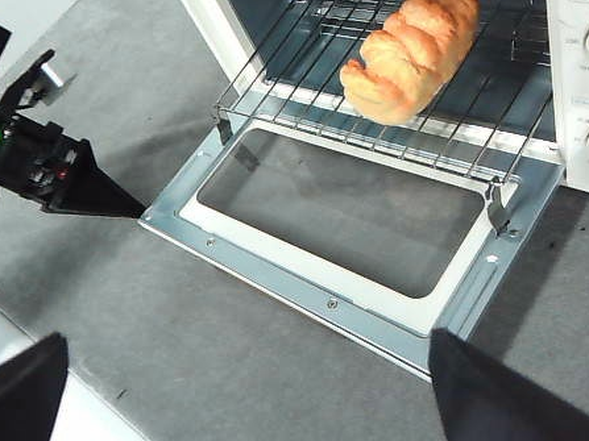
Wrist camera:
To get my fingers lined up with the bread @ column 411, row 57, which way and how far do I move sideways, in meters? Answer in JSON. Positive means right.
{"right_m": 0.105}
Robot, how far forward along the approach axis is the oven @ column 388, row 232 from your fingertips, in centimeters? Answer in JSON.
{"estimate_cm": 31.3}
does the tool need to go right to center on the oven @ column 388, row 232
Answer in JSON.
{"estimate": true}
